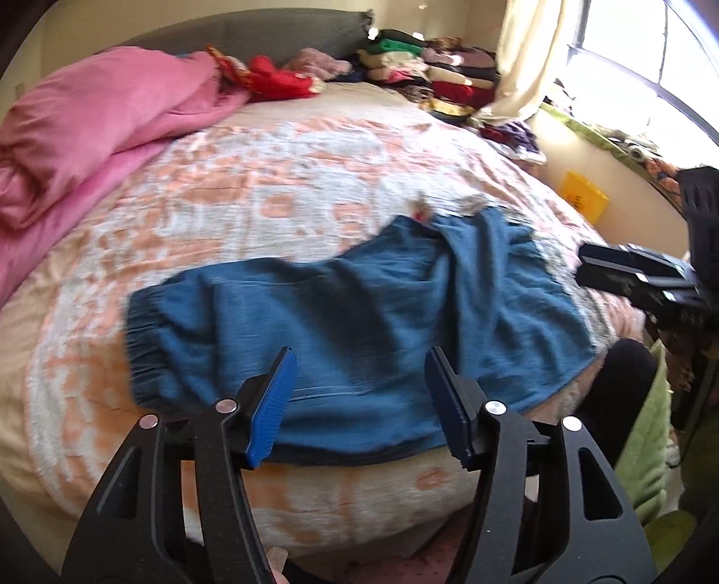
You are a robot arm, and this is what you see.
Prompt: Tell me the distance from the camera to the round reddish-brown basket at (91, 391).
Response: I don't see the round reddish-brown basket anywhere in the frame.

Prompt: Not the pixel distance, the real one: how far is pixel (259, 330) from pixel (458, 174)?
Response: about 19.1 inches

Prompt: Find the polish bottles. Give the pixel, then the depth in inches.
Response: I can't spot any polish bottles.

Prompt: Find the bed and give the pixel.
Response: (270, 189)

